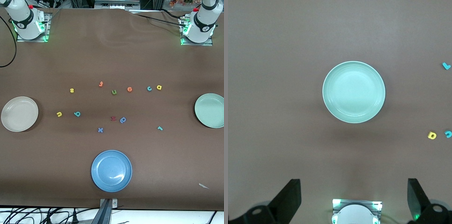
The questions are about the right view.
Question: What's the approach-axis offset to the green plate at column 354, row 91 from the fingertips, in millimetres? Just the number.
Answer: 436

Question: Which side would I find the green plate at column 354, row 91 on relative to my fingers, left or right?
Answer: left

